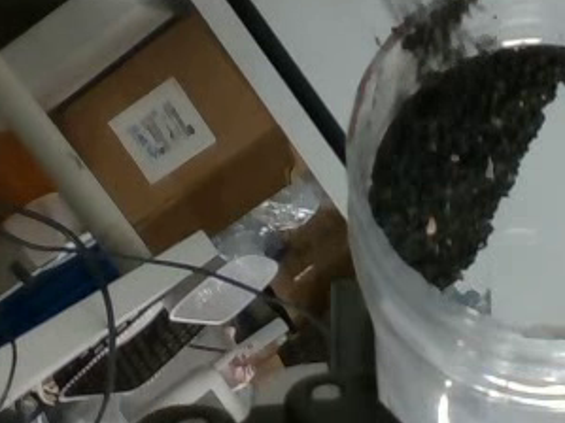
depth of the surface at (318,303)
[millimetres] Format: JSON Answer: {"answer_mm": 1822}
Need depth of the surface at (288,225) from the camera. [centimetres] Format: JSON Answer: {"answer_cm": 156.0}
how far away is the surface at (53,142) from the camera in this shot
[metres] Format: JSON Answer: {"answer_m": 1.228}
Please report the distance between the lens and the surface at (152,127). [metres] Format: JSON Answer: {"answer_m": 1.421}
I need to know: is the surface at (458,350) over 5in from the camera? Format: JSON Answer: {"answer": true}
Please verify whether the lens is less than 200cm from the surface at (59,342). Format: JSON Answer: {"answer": true}
